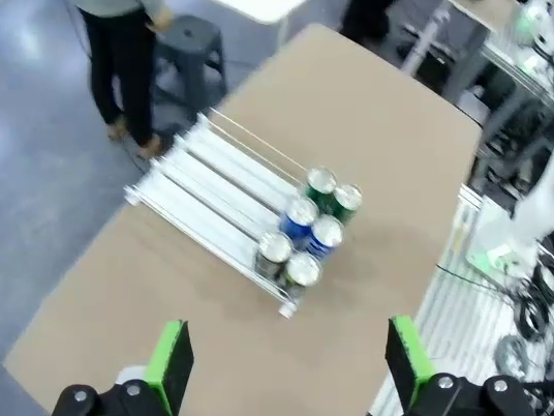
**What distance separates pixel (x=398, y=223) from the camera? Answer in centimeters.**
78.6 centimeters

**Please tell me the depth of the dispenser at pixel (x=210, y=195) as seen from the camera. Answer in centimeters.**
72.8 centimeters

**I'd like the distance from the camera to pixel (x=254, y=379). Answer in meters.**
0.602 meters

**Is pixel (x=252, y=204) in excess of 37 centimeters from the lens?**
yes

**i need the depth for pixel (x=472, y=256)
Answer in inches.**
36.6 inches

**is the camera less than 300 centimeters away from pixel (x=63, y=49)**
yes

